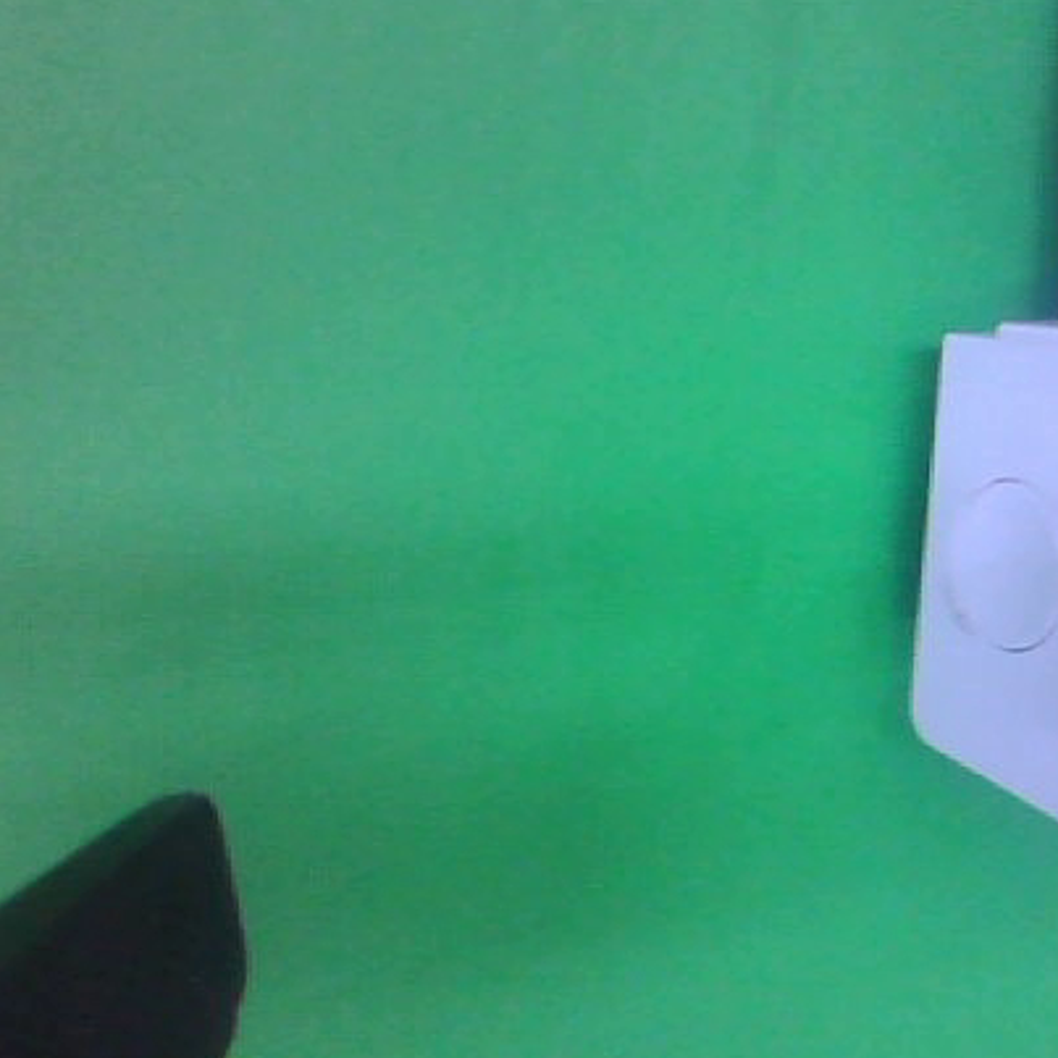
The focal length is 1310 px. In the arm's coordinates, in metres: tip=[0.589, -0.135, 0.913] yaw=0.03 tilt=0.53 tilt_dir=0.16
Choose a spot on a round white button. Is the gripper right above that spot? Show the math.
Round white button: pixel (1012, 565)
Going straight down, the gripper lands at: (304, 497)
Offset right in the picture ≈ 0.120 m
Offset up in the picture ≈ -0.016 m
Picture right, in the arm's axes = (cos(yaw), sin(yaw)) = (cos(0.03), sin(0.03)) = (1.000, 0.030)
Picture up, in the arm's axes = (-sin(yaw), cos(yaw)) = (-0.030, 1.000)
Move = offset right * picture right + offset up * picture up = 0.120 * (1.000, 0.030) + (-0.016) * (-0.030, 1.000) = (0.120, -0.012) m
New position = tip + move = (0.589, -0.135) + (0.120, -0.012) = (0.709, -0.147) m
Distance to move = sqrt(0.120^2 + (-0.012)^2) = 0.121 m
Lined up (within 0.02 m)? 0.121 >= 0.02, so no
